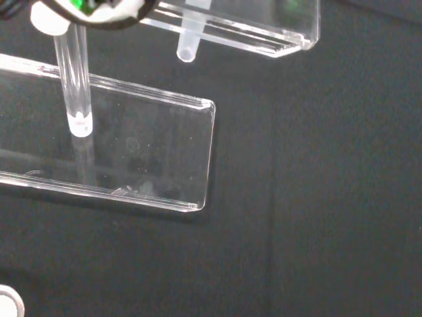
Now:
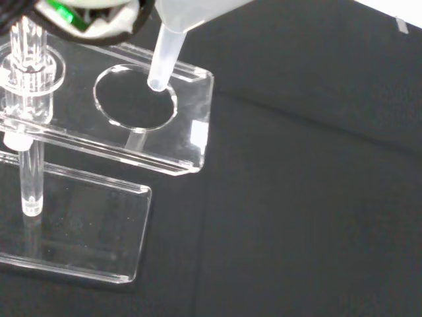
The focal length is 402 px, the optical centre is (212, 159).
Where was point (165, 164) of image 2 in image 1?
[262, 37]
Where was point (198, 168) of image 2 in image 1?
[313, 42]
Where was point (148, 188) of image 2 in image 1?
[211, 102]
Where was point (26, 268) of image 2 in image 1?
[81, 196]
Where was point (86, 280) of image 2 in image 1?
[150, 209]
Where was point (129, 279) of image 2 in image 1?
[198, 207]
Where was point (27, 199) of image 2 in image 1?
[74, 115]
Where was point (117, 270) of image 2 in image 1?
[183, 197]
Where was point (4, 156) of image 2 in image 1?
[42, 68]
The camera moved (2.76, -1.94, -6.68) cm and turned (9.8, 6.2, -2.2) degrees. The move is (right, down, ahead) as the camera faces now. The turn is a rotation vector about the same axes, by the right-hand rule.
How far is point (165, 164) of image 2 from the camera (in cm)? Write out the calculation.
Match in image 1: (262, 37)
Lens distortion: small
Without the rotation = (262, 37) rotated by (-9.8, -6.2, 2.2) degrees = (220, 111)
Shift in x = 220 - 165 = 55 px
Pixels from centre = 220 - 212 = 8 px
Depth = (focal length * move right - pixels from centre * move ahead) / shift = (402 * 2.76 - 8 * (-6.68)) / 55 = (1109.52 - (-53.44)) / 55 = 1162.96 / 55 = 21.1 cm
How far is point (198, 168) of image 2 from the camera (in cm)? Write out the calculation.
Match in image 1: (313, 42)
Lens distortion: small
Without the rotation = (313, 42) rotated by (-9.8, -6.2, 2.2) degrees = (268, 118)
Shift in x = 268 - 198 = 70 px
Pixels from centre = 268 - 212 = 56 px
Depth = (focal length * move right - pixels from centre * move ahead) / shift = (402 * 2.76 - 56 * (-6.68)) / 70 = (1109.52 - (-374.08)) / 70 = 1483.6 / 70 = 21.2 cm
